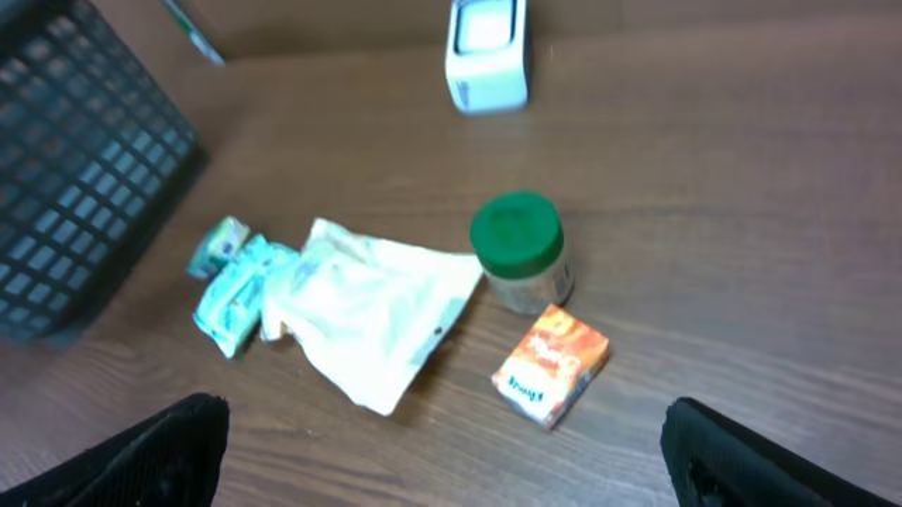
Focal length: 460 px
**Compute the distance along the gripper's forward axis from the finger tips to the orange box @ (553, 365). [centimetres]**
Around 18.6 centimetres to go.

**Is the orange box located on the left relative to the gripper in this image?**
no

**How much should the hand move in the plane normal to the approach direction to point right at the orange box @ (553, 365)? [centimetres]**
The gripper should go 7.3 centimetres right and 13.3 centimetres down.

